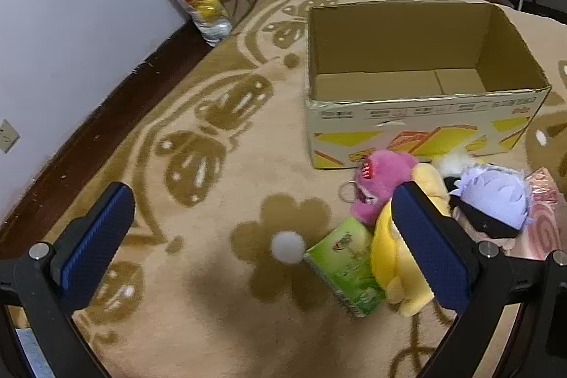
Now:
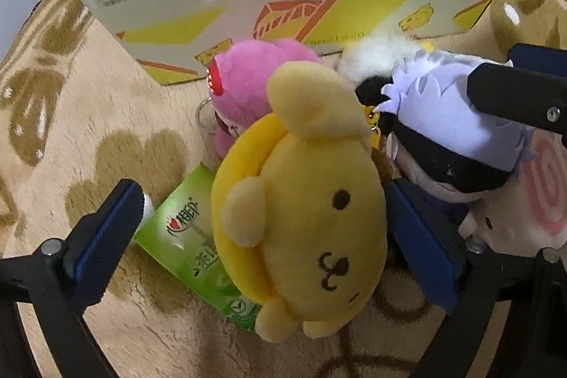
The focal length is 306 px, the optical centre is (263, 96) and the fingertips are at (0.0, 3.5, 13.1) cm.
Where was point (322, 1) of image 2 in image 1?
[428, 133]
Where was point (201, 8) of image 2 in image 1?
[369, 129]
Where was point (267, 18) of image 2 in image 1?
[398, 139]
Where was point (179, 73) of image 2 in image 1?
[333, 162]
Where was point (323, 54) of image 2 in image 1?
[419, 162]
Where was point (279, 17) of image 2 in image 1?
[404, 139]
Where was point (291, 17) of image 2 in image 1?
[410, 140]
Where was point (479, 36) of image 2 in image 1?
[515, 153]
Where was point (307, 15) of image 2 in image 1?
[419, 139]
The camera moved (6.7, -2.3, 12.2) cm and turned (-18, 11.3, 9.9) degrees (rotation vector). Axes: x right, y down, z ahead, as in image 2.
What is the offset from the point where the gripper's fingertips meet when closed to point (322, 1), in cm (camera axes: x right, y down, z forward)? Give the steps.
Match in image 1: (428, 133)
Lens distortion: too large to triangulate
Estimated depth ~ 14.9 cm
Right of the camera ~ 3.0 cm
Down from the camera ~ -4.9 cm
From the fingertips = (right, down, depth) - fingertips = (3.0, -4.9, 14.9) - (0.0, 3.5, 13.1) = (3.0, -8.4, 1.8) cm
Would the fingertips close on that exact spot? no
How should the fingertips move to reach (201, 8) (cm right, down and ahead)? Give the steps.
Match in image 1: (369, 129)
Lens distortion: too large to triangulate
Estimated depth ~ 13.9 cm
Right of the camera ~ -3.0 cm
Down from the camera ~ -4.2 cm
From the fingertips = (right, down, depth) - fingertips = (-3.0, -4.2, 13.9) - (0.0, 3.5, 13.1) = (-3.0, -7.7, 0.8) cm
Would the fingertips close on that exact spot? no
